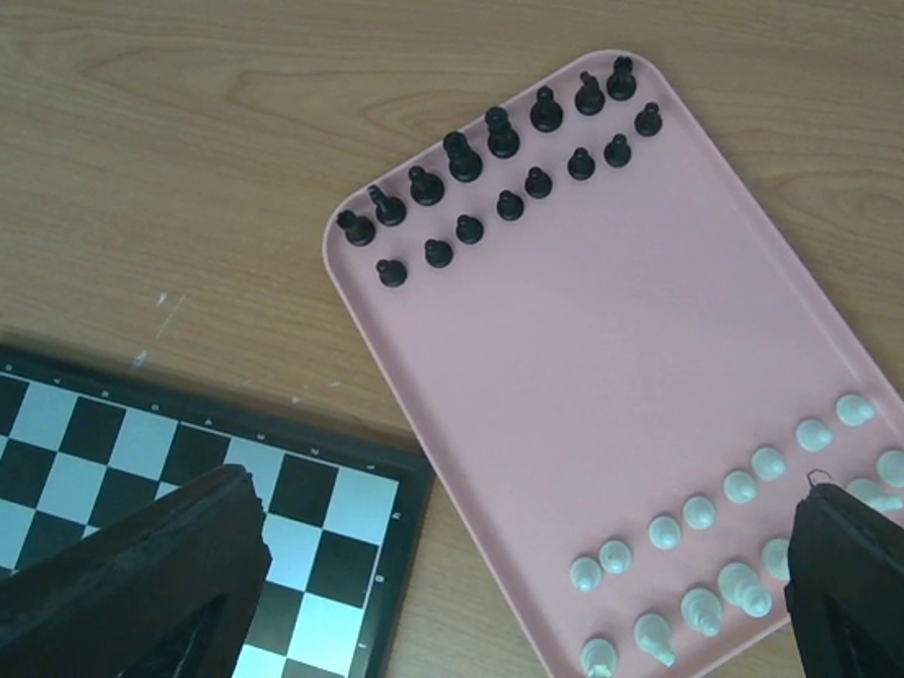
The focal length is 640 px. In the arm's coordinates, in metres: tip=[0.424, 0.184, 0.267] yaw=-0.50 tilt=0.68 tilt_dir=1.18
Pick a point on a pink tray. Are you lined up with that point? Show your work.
Pink tray: at (600, 358)
Spot straight below the gripper: (576, 456)
Offset right in the picture ≈ 0.014 m
Offset up in the picture ≈ 0.052 m
Picture right, in the arm's axes = (cos(yaw), sin(yaw)) = (cos(-0.50), sin(-0.50)) = (0.878, -0.479)
Picture up, in the arm's axes = (-sin(yaw), cos(yaw)) = (0.479, 0.878)
Move = offset right × picture right + offset up × picture up = 0.014 × (0.878, -0.479) + 0.052 × (0.479, 0.878) = (0.037, 0.039) m
New position = tip + move = (0.424, 0.184) + (0.037, 0.039) = (0.461, 0.223) m
Distance to move = √(0.037² + 0.039²) = 0.054 m
Lined up (within 0.02 m)? 0.054 ≥ 0.02, so no
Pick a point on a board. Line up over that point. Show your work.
Board: at (95, 441)
Spot straight below the gripper: (576, 456)
Offset right in the picture ≈ -0.264 m
Offset up in the picture ≈ 0.005 m
Picture right, in the arm's axes = (cos(yaw), sin(yaw)) = (cos(-0.50), sin(-0.50)) = (0.878, -0.479)
Picture up, in the arm's axes = (-sin(yaw), cos(yaw)) = (0.479, 0.878)
Move = offset right × picture right + offset up × picture up = -0.264 × (0.878, -0.479) + 0.005 × (0.479, 0.878) = (-0.229, 0.131) m
New position = tip + move = (0.424, 0.184) + (-0.229, 0.131) = (0.195, 0.315) m
Distance to move = √((-0.229)² + 0.131²) = 0.264 m
Lined up before moving (within 0.02 m)? 0.264 ≥ 0.02, so no
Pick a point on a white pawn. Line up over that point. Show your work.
White pawn: at (899, 469)
Spot straight below the gripper: (576, 456)
Offset right in the picture ≈ 0.163 m
Offset up in the picture ≈ -0.006 m
Picture right, in the arm's axes = (cos(yaw), sin(yaw)) = (cos(-0.50), sin(-0.50)) = (0.878, -0.479)
Picture up, in the arm's axes = (-sin(yaw), cos(yaw)) = (0.479, 0.878)
Move = offset right × picture right + offset up × picture up = 0.163 × (0.878, -0.479) + (-0.006) × (0.479, 0.878) = (0.140, -0.083) m
New position = tip + move = (0.424, 0.184) + (0.140, -0.083) = (0.564, 0.101) m
Distance to move = √(0.140² + (-0.083)²) = 0.163 m
Lined up before moving (within 0.02 m)? 0.163 ≥ 0.02, so no
